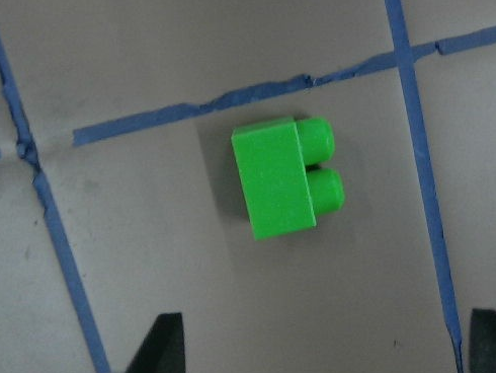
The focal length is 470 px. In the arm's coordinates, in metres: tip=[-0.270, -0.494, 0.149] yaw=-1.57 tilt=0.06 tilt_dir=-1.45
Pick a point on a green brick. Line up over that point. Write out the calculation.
Green brick: pixel (285, 195)
Going straight down, the gripper lands at: (298, 230)
Gap right in the picture ≈ -0.007 m
Gap up in the picture ≈ 0.021 m
Picture right, in the arm's axes = (cos(yaw), sin(yaw)) = (cos(-1.57), sin(-1.57)) = (0.001, -1.000)
Picture up, in the arm's axes = (-sin(yaw), cos(yaw)) = (1.000, 0.001)
Move = gap right × picture right + gap up × picture up = -0.007 × (0.001, -1.000) + 0.021 × (1.000, 0.001) = (0.021, 0.007) m
Target = tip + move = (-0.270, -0.494) + (0.021, 0.007) = (-0.249, -0.487) m
Length of the move = √(0.021² + 0.007²) = 0.022 m
Lined up before moving (within 0.02 m)? 0.022 ≥ 0.02, so no
